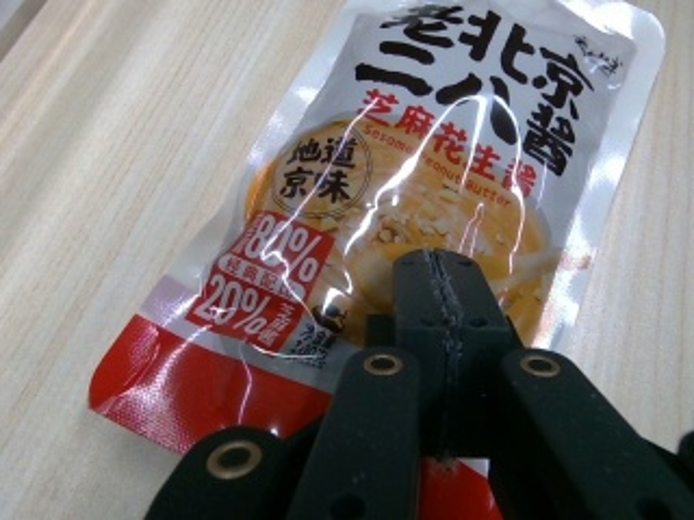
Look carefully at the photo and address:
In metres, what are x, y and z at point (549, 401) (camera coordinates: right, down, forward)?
(0.027, 0.019, 0.060)

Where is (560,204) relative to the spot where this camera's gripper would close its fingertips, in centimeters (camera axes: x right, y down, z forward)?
(3.5, -2.2, 0.4)

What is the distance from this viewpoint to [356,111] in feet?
0.363

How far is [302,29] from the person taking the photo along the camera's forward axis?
14.6cm

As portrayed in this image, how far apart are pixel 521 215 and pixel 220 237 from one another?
7.3 cm

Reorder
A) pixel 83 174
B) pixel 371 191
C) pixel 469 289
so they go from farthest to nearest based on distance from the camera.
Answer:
1. pixel 83 174
2. pixel 371 191
3. pixel 469 289

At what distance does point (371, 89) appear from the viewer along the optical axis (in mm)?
112

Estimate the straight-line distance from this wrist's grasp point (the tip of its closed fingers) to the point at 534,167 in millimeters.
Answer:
40

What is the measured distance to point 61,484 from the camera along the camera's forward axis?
0.341 feet

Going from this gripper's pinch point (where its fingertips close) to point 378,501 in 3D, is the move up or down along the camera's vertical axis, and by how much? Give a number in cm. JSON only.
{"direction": "down", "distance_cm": 1.7}

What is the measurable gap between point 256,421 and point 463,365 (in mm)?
37

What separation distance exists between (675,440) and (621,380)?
0.74 inches

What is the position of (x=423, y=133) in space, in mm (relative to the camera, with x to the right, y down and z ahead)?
(18, -30, 109)

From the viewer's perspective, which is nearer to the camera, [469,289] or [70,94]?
[469,289]

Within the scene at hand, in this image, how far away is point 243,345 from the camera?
9.8 cm

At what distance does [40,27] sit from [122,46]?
0.078 feet

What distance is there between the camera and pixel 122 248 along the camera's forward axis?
0.121 m

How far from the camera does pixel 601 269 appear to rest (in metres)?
0.122

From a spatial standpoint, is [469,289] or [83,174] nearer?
[469,289]

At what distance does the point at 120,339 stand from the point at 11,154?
0.205ft

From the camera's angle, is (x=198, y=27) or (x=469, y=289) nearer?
(x=469, y=289)

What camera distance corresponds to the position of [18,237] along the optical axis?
12.2 cm

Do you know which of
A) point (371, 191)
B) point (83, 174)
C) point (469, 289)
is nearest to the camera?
point (469, 289)

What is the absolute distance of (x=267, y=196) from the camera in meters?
0.109

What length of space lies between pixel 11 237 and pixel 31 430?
47 millimetres

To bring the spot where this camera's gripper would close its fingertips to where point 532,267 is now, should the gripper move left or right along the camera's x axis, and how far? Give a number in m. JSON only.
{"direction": "right", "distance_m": 0.024}

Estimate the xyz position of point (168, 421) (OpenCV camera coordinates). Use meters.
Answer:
(-0.036, 0.033, 0.099)
